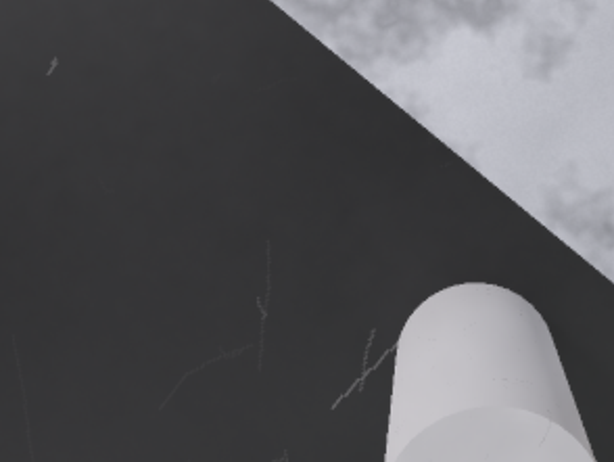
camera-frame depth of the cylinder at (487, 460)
19.8cm
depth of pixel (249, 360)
29.2cm
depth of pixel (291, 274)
28.6cm
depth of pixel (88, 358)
29.7cm
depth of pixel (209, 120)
28.0cm
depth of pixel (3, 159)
28.9cm
